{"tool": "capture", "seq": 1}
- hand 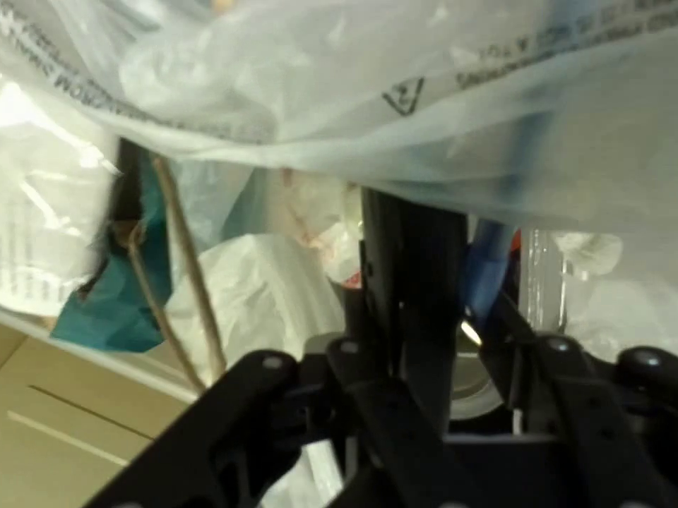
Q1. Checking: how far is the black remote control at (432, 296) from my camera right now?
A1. approximately 5.7 inches

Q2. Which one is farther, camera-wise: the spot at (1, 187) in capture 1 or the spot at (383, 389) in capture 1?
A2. the spot at (1, 187) in capture 1

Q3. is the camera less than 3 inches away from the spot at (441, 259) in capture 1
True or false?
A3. false

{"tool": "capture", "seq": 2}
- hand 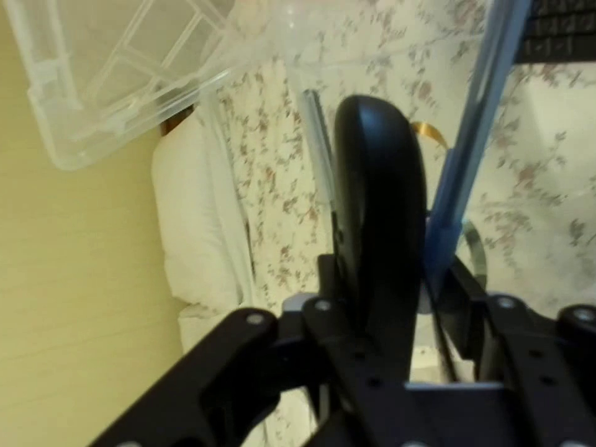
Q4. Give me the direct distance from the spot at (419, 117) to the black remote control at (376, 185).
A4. approximately 23.4 inches

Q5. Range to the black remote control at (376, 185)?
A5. approximately 5.1 inches

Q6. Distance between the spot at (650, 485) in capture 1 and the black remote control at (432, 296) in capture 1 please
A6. approximately 2.9 inches

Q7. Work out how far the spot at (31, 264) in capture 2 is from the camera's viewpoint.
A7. approximately 59.6 inches

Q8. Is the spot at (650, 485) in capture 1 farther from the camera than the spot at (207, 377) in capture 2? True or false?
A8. false

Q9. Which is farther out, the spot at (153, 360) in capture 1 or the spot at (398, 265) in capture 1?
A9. the spot at (153, 360) in capture 1

